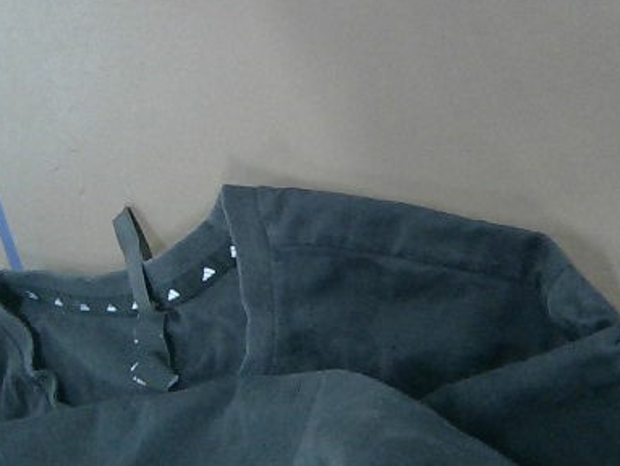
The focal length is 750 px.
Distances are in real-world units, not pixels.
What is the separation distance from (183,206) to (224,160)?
0.03m

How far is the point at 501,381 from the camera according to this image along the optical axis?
0.843 ft

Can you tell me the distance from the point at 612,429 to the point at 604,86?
110 millimetres

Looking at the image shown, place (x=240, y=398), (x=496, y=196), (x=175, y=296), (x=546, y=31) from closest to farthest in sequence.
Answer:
(x=546, y=31)
(x=496, y=196)
(x=240, y=398)
(x=175, y=296)

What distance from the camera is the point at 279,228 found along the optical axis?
0.29 m

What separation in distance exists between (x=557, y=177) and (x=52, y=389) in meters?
0.30

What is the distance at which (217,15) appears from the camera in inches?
12.18

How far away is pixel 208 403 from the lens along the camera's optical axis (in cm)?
29.8

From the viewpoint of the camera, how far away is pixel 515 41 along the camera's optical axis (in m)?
0.24

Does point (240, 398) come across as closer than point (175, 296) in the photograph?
Yes

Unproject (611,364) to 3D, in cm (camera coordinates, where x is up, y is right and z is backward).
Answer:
(-4.2, 9.5, -23.5)

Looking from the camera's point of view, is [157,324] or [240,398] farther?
[157,324]

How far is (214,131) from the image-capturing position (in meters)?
0.32

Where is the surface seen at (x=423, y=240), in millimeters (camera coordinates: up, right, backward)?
(-3, 41, -269)

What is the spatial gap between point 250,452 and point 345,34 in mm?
158

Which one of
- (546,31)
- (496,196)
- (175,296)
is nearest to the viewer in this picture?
(546,31)

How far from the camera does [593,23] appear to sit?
227 mm

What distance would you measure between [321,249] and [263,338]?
0.05 m

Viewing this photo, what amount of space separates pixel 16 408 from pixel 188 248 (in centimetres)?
18.9

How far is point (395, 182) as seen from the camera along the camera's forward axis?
27.7cm

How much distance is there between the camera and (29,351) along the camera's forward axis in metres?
0.42

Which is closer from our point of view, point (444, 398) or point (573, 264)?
point (573, 264)

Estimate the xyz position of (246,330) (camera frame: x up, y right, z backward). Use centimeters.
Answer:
(-4.1, -2.6, -32.1)
